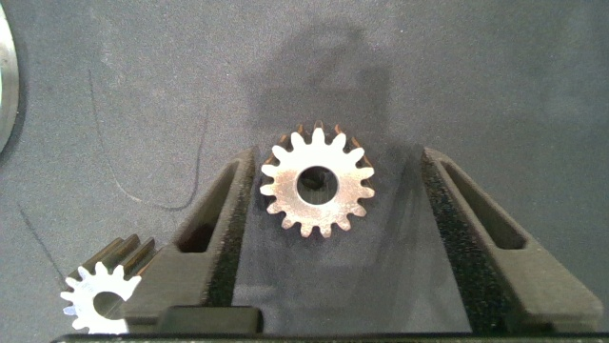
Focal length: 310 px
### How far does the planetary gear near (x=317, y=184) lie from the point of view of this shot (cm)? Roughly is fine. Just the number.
13

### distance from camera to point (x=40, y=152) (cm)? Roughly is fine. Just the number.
14

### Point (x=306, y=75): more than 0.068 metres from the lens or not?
yes

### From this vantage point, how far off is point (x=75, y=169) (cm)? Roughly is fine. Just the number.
14

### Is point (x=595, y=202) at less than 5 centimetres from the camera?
no

